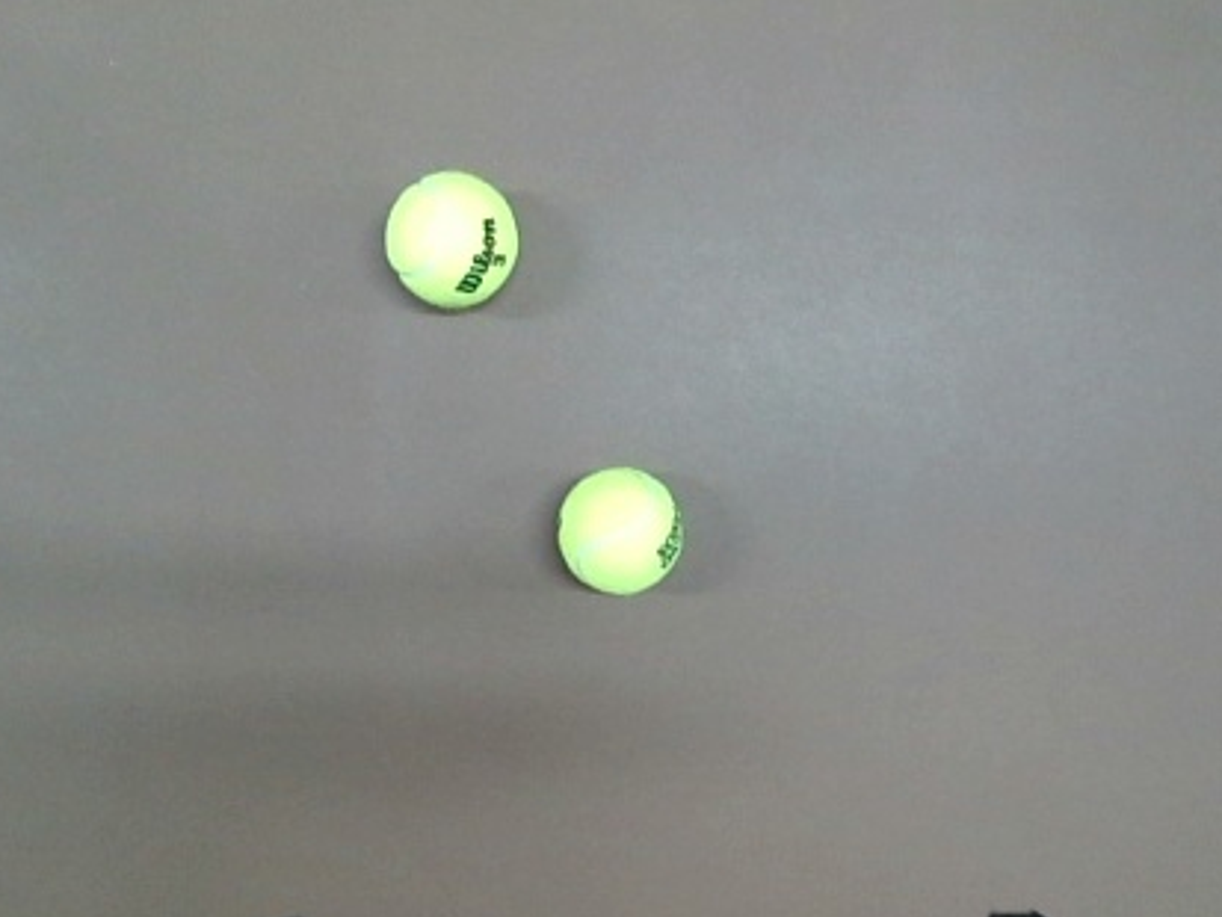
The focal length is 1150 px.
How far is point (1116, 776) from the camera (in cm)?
69.6
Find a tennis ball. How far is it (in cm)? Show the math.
Position in the image: (454, 241)
Edge pixels: (405, 192), (499, 286)
Span in pixels = √((499 - 405)² + (286 - 192)²) = 133 px
Physical span ≈ 6.5 cm
Depth = focal length × physical span / span in pixels = 1150 × 6.5 / 133 = 56.2 cm
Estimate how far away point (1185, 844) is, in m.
0.704
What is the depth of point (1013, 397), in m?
0.669
